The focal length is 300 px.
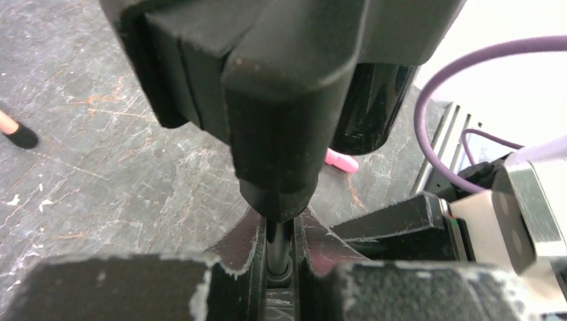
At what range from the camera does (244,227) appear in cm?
9.9

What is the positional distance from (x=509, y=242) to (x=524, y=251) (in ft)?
0.051

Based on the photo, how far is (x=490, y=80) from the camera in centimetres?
57.8

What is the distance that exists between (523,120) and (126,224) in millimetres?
709

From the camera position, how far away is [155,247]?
12.02 inches

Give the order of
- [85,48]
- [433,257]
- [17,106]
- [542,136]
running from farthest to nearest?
[542,136] → [85,48] → [17,106] → [433,257]

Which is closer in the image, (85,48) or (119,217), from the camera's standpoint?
(119,217)

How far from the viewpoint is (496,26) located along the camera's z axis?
0.517 metres

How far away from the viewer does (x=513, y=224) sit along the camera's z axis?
128 millimetres

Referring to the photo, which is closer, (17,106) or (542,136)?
(17,106)

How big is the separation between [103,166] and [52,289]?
33.8 cm

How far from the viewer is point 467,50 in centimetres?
56.1

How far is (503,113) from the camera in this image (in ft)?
1.986

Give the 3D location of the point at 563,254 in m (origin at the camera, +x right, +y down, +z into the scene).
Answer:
(0.098, 0.033, 0.104)

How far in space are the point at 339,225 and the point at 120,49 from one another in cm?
38.4

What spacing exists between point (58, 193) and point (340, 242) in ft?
1.047

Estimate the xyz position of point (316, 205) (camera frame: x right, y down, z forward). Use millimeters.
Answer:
(43, 59, 397)

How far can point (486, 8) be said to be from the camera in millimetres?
509

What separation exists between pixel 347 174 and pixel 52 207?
1.155 feet

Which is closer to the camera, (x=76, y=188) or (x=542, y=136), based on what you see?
(x=76, y=188)

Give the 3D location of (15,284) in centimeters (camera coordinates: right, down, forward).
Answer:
(-22.6, 10.4, 25.4)

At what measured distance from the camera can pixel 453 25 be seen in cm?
54.8

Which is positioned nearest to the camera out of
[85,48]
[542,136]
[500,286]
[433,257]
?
[500,286]
